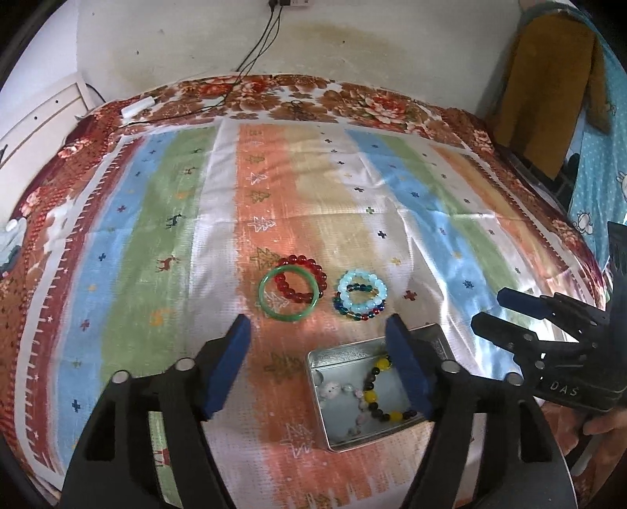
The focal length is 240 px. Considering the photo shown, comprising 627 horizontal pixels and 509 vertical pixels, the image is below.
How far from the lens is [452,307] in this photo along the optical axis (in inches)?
12.75

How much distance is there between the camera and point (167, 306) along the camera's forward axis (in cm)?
25.0

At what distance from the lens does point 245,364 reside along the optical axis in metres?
0.23

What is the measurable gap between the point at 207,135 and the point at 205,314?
0.50m

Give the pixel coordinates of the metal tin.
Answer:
(321,360)

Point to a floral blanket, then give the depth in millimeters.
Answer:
(352, 98), 794 millimeters

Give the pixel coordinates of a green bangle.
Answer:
[288,299]

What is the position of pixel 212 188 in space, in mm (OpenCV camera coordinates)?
(-194, -130, 402)

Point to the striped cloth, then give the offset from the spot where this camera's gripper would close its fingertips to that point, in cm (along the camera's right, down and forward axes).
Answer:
[220, 219], offset (-15.5, -9.8, 22.8)

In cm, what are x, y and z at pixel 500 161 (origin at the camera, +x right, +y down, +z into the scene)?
(85.5, -45.4, 82.0)

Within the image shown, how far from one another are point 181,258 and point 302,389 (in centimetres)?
23.3

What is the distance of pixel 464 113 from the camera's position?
88.8 centimetres

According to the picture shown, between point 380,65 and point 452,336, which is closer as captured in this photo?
point 452,336

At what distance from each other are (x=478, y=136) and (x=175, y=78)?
4.581 feet

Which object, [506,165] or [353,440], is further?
[506,165]

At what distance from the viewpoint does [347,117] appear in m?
0.74

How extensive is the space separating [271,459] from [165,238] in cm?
32.3

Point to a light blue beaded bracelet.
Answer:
(362,287)

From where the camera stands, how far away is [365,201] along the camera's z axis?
0.44 m

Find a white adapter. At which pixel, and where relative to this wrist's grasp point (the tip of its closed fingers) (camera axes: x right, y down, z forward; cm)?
(137, 105), offset (-69.6, -62.7, 45.7)

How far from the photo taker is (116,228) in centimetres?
30.4

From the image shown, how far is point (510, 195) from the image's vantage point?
0.67 metres

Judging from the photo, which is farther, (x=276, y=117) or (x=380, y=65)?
(x=380, y=65)
